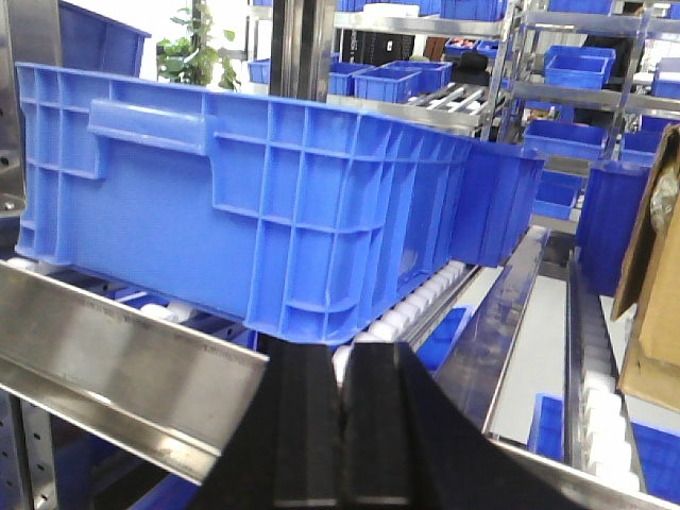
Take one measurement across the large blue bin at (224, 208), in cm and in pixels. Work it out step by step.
True size ≈ 16.9 cm
Endpoints: (205, 309), (246, 94)
Size in pixels = √((246 − 205)² + (309 − 94)²) = 219 px
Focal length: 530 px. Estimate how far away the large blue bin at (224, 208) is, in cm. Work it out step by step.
Distance = focal length × true size ÷ size in pixels = 530 × 16.9 ÷ 219 = 40.9 cm
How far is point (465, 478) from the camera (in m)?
0.07
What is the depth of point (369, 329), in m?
0.45
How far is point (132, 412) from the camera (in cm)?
36.6
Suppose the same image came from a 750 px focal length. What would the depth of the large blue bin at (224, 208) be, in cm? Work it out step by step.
Distance = focal length × true size ÷ size in pixels = 750 × 16.9 ÷ 219 = 57.9 cm
